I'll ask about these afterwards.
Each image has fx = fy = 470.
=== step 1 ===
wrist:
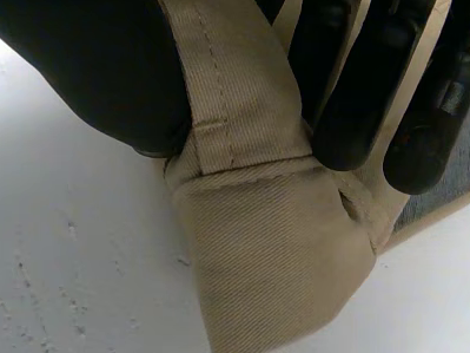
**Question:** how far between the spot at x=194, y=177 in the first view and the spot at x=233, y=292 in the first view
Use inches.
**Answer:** 1.1 inches

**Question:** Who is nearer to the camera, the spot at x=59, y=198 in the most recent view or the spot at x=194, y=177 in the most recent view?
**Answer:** the spot at x=194, y=177 in the most recent view

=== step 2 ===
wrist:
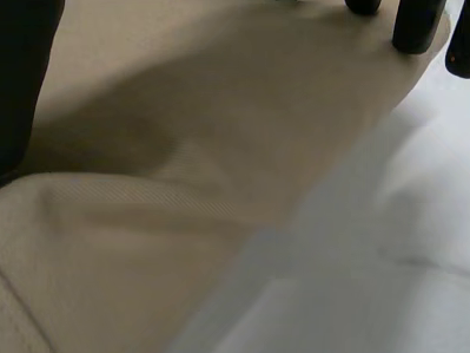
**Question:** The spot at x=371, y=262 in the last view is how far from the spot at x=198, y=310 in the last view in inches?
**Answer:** 2.8 inches

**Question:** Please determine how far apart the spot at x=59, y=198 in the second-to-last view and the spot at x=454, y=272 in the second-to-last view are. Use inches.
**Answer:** 5.2 inches

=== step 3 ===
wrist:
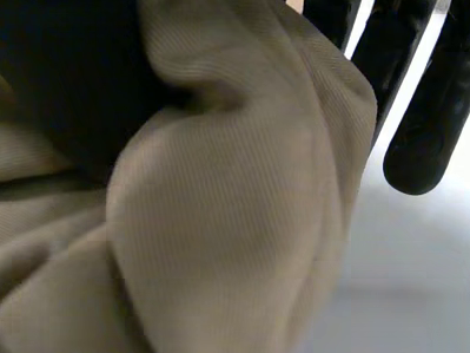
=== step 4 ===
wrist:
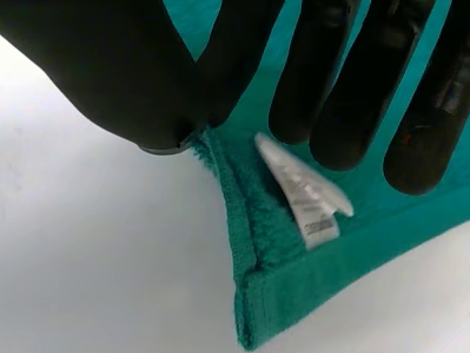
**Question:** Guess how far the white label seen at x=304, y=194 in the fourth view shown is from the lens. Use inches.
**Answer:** 8.8 inches

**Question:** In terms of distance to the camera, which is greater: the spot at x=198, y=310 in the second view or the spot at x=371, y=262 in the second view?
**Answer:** the spot at x=371, y=262 in the second view

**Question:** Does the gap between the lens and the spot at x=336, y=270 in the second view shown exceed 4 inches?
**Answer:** yes

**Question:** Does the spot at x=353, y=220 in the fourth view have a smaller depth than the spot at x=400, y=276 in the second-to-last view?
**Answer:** no

